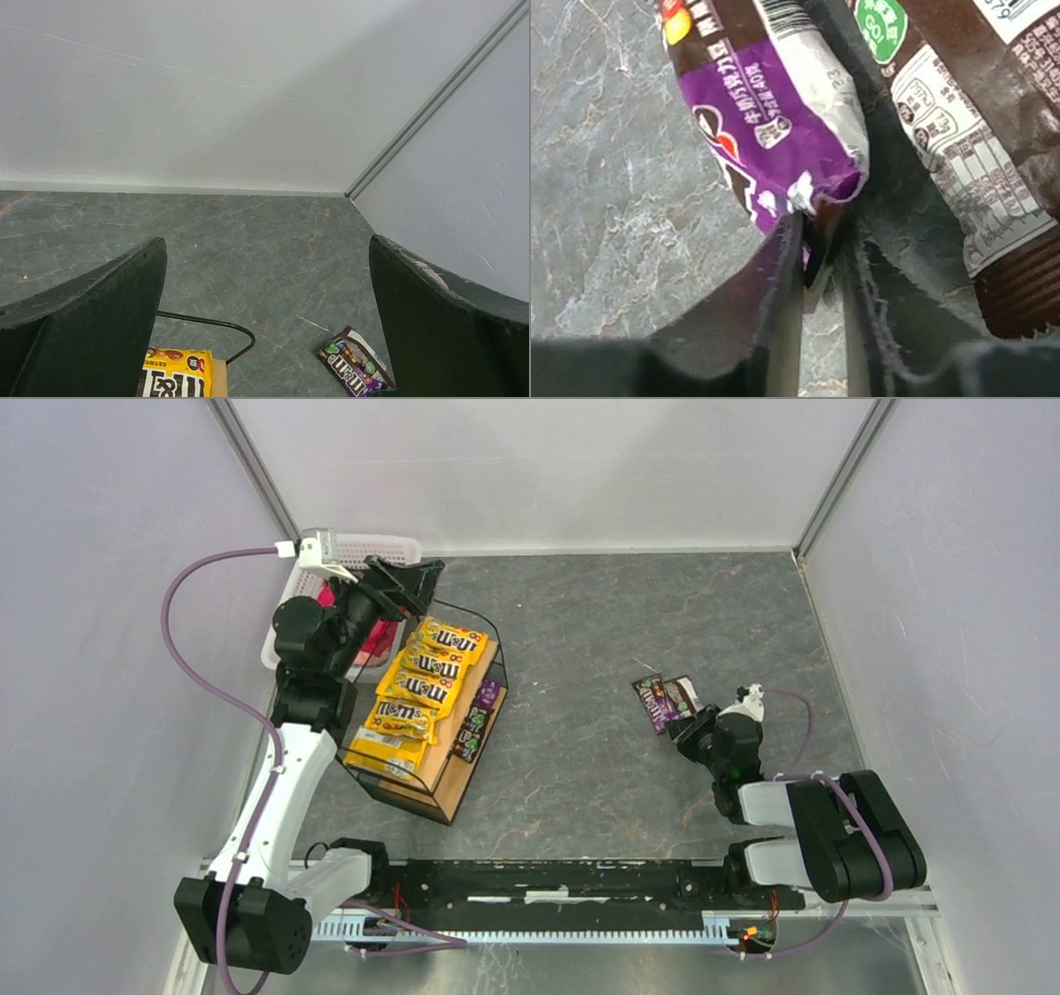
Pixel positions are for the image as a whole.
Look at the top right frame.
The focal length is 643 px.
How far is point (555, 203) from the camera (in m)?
0.272
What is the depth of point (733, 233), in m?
0.195
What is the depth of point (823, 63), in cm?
14.5
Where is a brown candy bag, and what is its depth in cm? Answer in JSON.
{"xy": [1034, 49], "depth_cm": 11.2}
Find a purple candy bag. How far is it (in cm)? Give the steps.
Pixel: (752, 79)
Endpoints: (676, 77), (803, 7)
Apparent span = sqrt((803 - 676)^2 + (77 - 7)^2) = 145 px
Real span ≈ 3.6 cm
Distance = focal length * real span / apparent span = 643 * 3.6 / 145 = 16.0 cm
